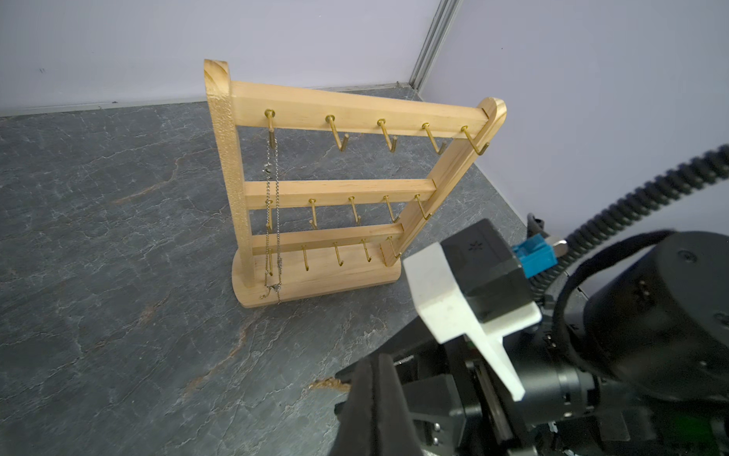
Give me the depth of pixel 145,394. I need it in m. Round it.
Approx. 0.29 m.
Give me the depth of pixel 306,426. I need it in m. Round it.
Approx. 0.31 m.
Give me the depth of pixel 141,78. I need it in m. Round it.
Approx. 0.47 m.
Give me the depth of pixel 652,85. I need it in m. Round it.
Approx. 0.43 m.
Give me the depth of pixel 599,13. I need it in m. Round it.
Approx. 0.46 m.
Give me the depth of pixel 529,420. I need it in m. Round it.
Approx. 0.15 m.
